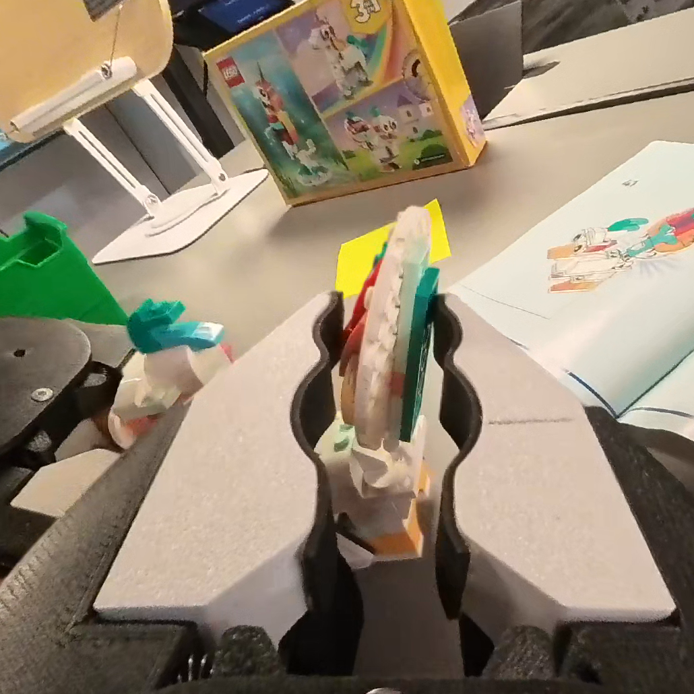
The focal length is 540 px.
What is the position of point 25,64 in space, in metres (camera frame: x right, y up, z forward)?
(-0.340, 0.304, 0.616)

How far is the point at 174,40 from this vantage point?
5.430 feet

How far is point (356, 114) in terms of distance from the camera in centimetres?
41.3

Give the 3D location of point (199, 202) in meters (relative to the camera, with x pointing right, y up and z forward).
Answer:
(-0.170, 0.173, 0.668)

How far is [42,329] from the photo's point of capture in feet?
0.676

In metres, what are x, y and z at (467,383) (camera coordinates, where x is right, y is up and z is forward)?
(0.023, -0.007, 0.099)

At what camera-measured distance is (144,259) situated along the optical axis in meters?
0.629

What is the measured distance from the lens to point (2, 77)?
0.649 m

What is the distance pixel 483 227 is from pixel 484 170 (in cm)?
8.1

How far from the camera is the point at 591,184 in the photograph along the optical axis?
0.988 feet

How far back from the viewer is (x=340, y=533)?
0.168 metres

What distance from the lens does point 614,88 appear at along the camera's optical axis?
1.271ft

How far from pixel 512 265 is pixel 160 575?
24.1 centimetres

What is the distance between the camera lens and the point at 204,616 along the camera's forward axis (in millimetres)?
65
